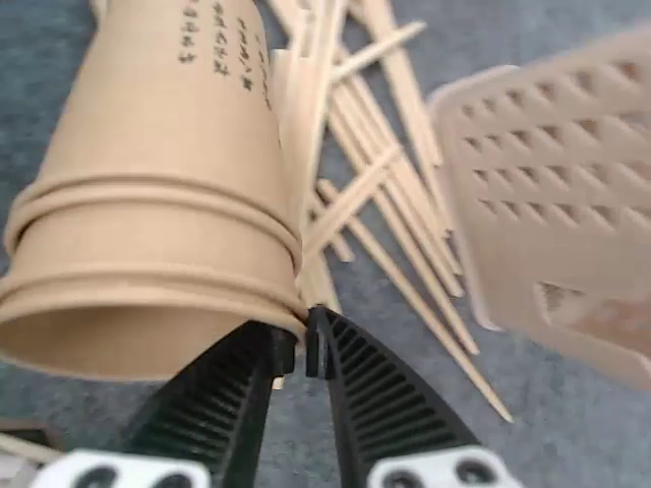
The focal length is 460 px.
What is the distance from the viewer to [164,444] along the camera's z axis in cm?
8.1

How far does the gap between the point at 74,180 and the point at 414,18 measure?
192 mm

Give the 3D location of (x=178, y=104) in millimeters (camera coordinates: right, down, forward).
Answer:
(-39, -35, 115)

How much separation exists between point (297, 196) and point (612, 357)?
150mm

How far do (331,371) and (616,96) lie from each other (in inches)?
4.83

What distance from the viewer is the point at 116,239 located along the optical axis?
9.4 cm

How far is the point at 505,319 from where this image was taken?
10.00 inches

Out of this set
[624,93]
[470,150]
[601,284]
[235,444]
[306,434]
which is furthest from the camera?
[306,434]

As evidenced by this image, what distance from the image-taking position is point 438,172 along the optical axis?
0.24 m

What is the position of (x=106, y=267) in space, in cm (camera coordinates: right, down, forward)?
(-4.4, 0.4, 8.9)

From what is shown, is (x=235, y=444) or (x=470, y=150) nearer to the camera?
(x=235, y=444)

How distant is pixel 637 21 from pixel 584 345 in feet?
0.71

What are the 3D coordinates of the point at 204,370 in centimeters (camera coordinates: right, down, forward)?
(-2.8, 2.7, 10.0)

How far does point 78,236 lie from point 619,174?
0.519 feet

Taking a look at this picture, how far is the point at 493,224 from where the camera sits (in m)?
0.23

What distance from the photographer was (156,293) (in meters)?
0.09

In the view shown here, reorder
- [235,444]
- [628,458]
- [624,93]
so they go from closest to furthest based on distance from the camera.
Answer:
[235,444] → [624,93] → [628,458]

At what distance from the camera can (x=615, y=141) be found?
0.489 feet

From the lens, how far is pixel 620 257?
16.4cm

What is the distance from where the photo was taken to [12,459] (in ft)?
0.60

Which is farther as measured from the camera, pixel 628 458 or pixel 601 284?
pixel 628 458
